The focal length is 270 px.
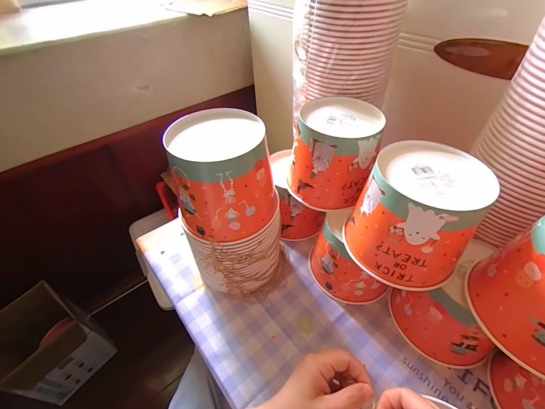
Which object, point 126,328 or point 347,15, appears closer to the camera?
point 347,15

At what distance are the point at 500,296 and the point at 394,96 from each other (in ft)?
1.47

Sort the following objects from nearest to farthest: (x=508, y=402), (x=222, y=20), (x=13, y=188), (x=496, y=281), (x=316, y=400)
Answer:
(x=316, y=400), (x=496, y=281), (x=508, y=402), (x=13, y=188), (x=222, y=20)

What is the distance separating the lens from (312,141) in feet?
1.32

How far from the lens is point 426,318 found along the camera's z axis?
39.5 cm

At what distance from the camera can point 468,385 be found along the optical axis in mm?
397

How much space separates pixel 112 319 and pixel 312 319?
44.36 inches

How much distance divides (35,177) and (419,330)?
1005mm

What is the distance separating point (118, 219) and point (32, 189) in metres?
0.40

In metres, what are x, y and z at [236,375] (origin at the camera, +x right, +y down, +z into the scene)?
(-0.054, 0.260, 0.407)

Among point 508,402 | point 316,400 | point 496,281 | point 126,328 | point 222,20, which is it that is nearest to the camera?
point 316,400

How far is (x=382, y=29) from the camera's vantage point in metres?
0.41

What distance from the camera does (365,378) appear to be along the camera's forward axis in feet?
0.89

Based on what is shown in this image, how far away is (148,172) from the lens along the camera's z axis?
44.88 inches

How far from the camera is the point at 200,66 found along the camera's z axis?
1.03 meters

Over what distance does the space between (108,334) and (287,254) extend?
1.07m

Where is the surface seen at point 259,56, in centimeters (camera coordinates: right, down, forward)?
(-5.0, -56.5, 102.3)

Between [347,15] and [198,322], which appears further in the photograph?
[198,322]

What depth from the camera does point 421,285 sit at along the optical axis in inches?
14.05

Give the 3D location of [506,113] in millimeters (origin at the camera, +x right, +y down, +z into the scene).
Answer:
(293, -114, 335)

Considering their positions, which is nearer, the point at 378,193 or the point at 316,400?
the point at 316,400

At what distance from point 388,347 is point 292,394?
24.5 centimetres

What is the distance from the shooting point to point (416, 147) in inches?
14.53
